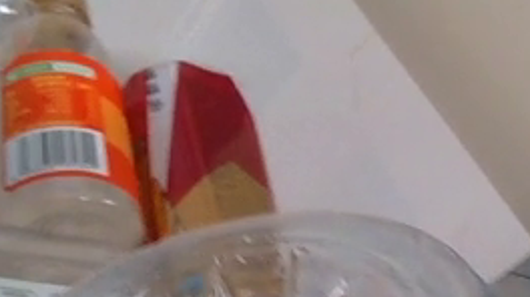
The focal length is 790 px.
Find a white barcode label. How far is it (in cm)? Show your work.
Pixel: (57, 149)
Opposite edges: (7, 160), (105, 148)
Size in the image = √((105 - 7)² + (160 - 148)²) = 99 px
Physical size ≈ 3.6 cm
Distance from the camera = focal length · physical size / size in the image = 790 · 3.6 / 99 = 28.7 cm
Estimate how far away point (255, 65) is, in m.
0.529
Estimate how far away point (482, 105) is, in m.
0.721
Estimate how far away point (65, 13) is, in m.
0.372
